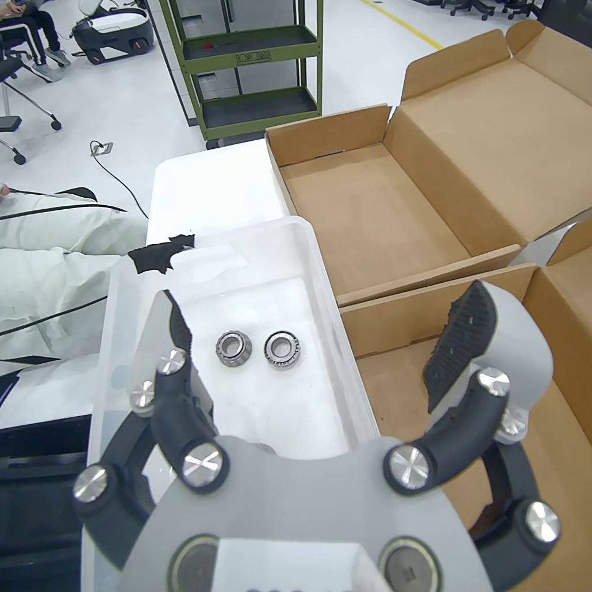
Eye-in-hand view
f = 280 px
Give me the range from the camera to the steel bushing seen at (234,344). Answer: The camera sees the steel bushing seen at (234,344) at a depth of 0.30 m.
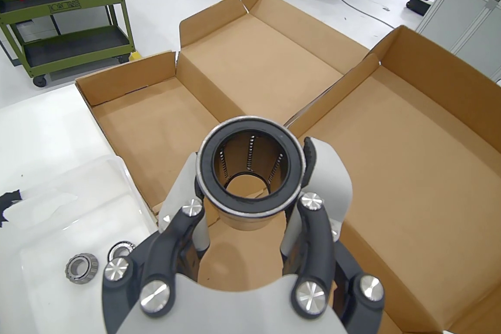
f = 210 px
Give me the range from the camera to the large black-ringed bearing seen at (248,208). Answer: The camera sees the large black-ringed bearing seen at (248,208) at a depth of 0.09 m.
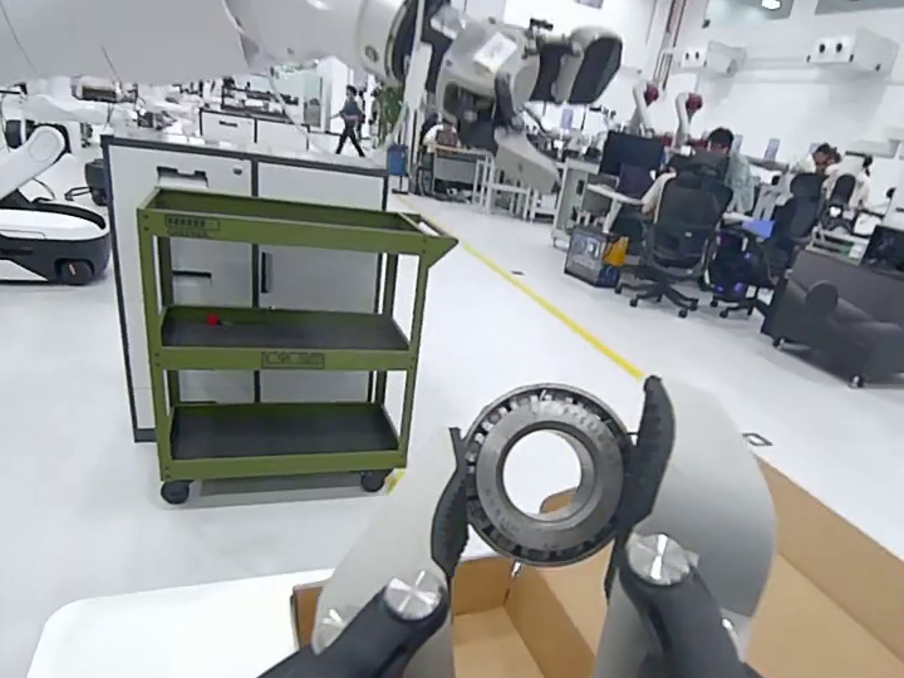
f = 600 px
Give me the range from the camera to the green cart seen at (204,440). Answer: The camera sees the green cart seen at (204,440) at a depth of 1.62 m.
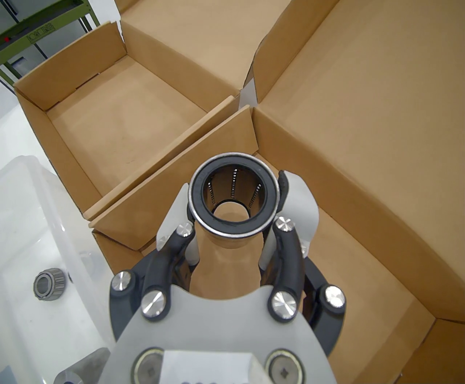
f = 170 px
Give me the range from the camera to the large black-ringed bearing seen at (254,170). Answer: The camera sees the large black-ringed bearing seen at (254,170) at a depth of 0.10 m.
